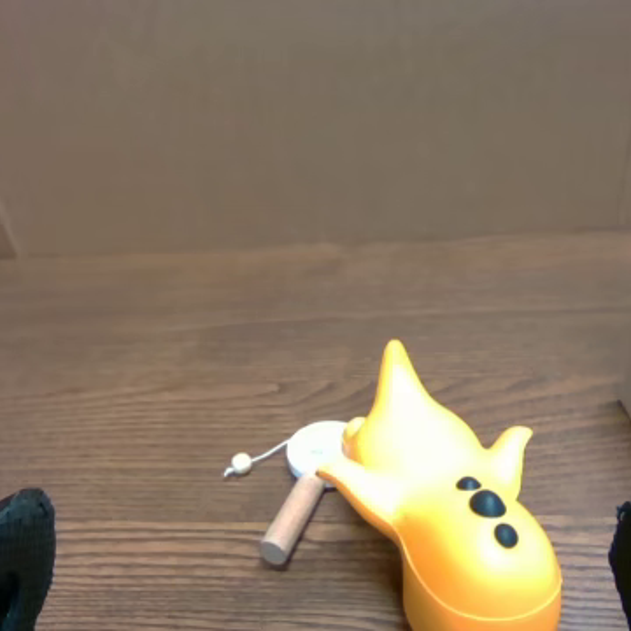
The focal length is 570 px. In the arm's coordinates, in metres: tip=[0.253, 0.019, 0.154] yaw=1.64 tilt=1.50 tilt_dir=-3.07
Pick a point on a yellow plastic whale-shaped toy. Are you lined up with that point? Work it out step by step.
Yellow plastic whale-shaped toy: pixel (467, 524)
Going straight down, the gripper lands: below the image
Gap right in the image ≈ 0.042 m
Gap up in the image ≈ 0.079 m
Image right, in the arm's axes = (cos(yaw), sin(yaw)) = (cos(1.64), sin(1.64)) = (-0.069, 0.998)
Image up, in the arm's axes = (-sin(yaw), cos(yaw)) = (-0.998, -0.069)
Move = gap right · image right + gap up · image up = 0.042 · (-0.069, 0.998) + 0.079 · (-0.998, -0.069) = (-0.082, 0.036) m
Goal = tip + move = (0.253, 0.019) + (-0.082, 0.036) = (0.171, 0.055) m
Distance to move = √((-0.082)² + 0.036²) = 0.090 m
Lined up (within 0.02 m)? 0.090 ≥ 0.02, so no
